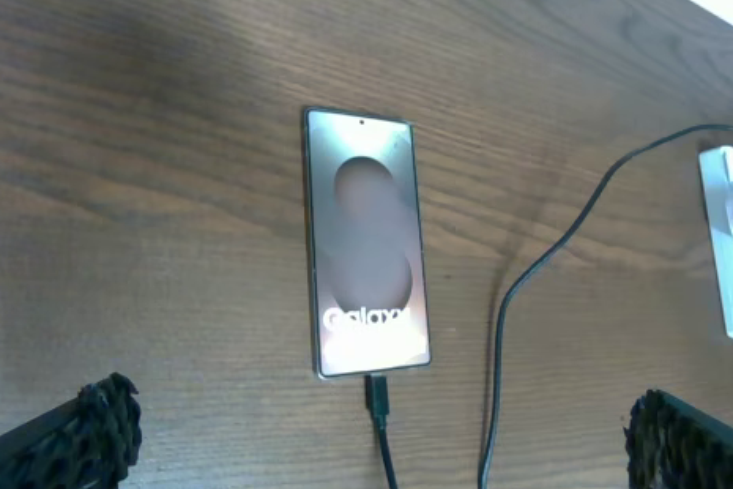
Along the gripper's forward direction, how far do the fingertips have left to the phone? Reply in plain English.
Answer:
That'd be 8.9 inches.
